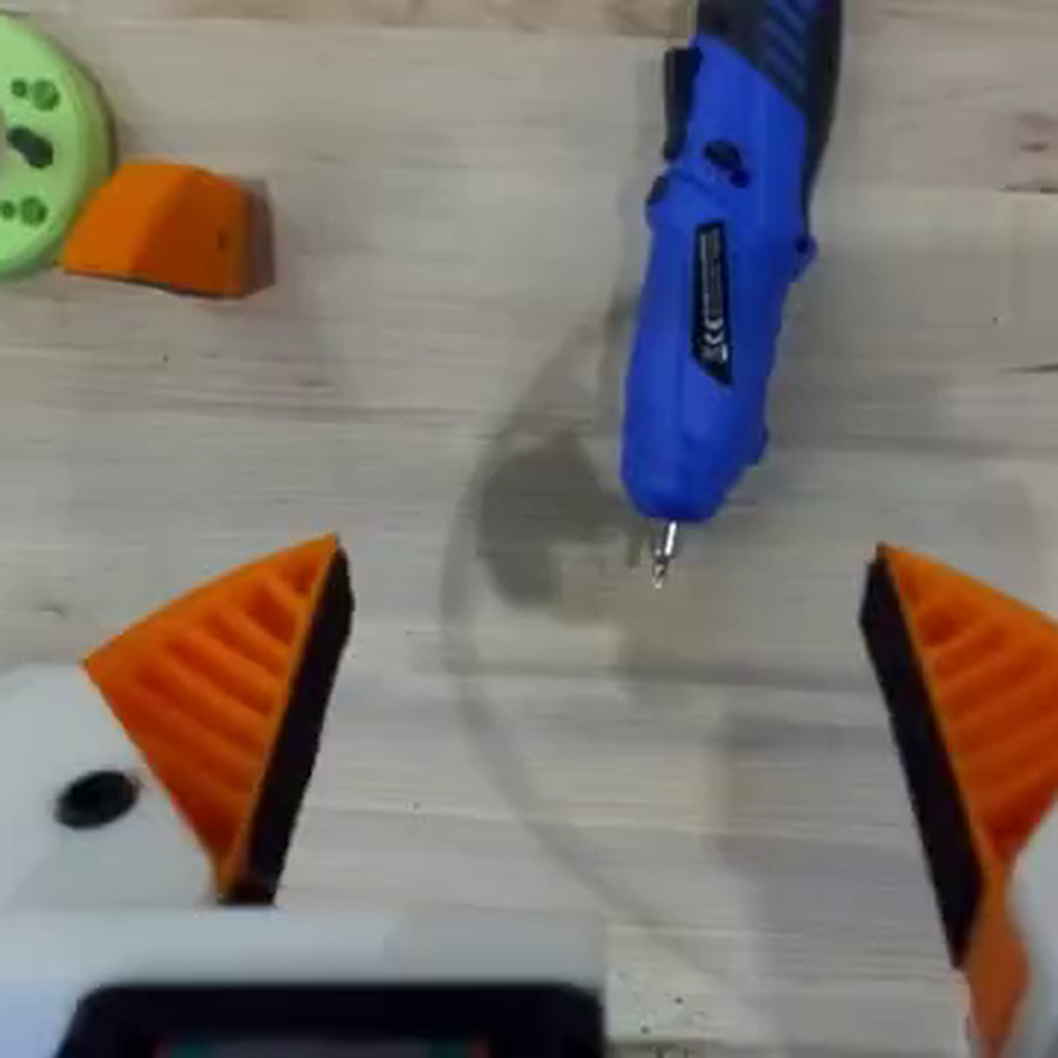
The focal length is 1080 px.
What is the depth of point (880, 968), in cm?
40.5
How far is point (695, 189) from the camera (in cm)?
33.5
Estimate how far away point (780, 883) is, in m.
0.402
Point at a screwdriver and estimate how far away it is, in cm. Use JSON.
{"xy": [750, 83], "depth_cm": 33.1}
